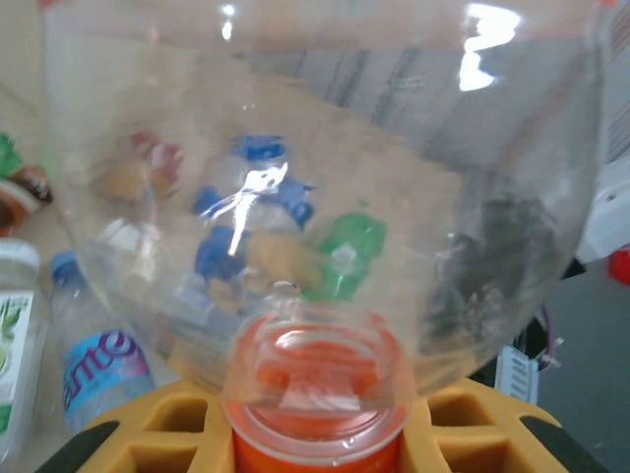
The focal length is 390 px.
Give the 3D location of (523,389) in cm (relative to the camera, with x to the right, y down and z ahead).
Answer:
(22.1, 16.2, 39.5)

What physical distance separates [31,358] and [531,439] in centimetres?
29.3

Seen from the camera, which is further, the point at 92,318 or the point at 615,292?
the point at 615,292

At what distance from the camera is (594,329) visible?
49.9 centimetres

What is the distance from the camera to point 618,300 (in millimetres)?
551

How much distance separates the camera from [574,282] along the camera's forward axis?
546 mm

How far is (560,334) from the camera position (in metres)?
0.474

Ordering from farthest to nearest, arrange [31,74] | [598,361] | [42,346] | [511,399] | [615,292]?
[615,292] → [598,361] → [31,74] → [42,346] → [511,399]

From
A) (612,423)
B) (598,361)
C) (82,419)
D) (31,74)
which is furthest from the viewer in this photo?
(598,361)

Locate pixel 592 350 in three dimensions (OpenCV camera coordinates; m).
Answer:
(0.352, 0.145, 0.474)

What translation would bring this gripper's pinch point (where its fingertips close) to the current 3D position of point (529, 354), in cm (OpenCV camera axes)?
(24.4, 10.0, 33.3)

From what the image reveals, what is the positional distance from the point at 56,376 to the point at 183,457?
0.270 meters

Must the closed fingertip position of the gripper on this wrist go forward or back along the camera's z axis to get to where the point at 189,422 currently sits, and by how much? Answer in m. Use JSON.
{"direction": "back", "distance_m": 0.022}

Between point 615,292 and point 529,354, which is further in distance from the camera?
point 615,292

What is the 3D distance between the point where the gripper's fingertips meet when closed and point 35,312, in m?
0.258

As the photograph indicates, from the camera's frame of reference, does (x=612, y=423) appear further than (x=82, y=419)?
Yes

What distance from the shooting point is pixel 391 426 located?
60 mm

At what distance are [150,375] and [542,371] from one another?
41.5cm

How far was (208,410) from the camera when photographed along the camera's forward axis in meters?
0.069

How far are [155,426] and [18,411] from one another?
23.3 centimetres

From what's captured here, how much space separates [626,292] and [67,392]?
707 millimetres

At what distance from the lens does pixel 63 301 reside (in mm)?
309

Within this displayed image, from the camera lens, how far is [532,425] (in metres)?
0.060

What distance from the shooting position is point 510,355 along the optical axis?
0.418m

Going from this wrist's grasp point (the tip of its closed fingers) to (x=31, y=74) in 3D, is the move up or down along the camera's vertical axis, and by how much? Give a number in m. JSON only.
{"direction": "up", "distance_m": 0.195}

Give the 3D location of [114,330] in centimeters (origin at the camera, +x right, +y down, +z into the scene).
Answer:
(-12.8, 6.3, 24.8)

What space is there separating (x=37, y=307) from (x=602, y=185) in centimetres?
43.8
